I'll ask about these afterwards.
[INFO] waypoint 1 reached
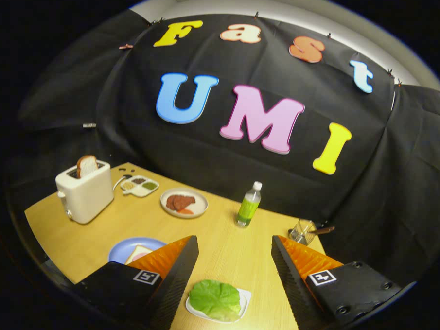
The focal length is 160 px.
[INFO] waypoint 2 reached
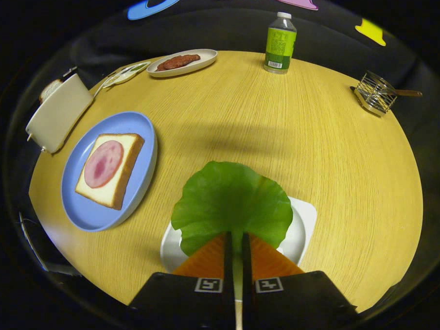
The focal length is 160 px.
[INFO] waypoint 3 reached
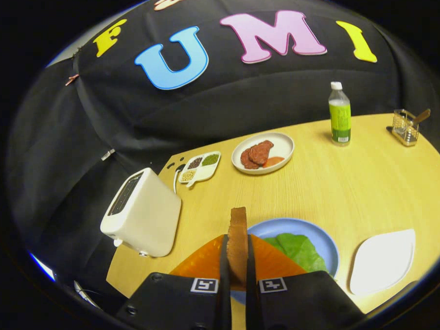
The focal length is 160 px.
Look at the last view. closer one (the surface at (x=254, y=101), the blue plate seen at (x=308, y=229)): The blue plate seen at (x=308, y=229)
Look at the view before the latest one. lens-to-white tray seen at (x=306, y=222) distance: 14 centimetres
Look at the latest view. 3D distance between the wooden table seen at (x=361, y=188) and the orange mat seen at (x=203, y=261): 34 centimetres
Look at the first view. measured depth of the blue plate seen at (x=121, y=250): 29 centimetres
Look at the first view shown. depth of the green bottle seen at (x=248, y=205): 53 centimetres
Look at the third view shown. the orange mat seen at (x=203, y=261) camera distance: 9 centimetres
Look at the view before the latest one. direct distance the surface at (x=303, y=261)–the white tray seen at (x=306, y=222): 5 centimetres
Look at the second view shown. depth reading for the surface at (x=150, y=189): 19 centimetres
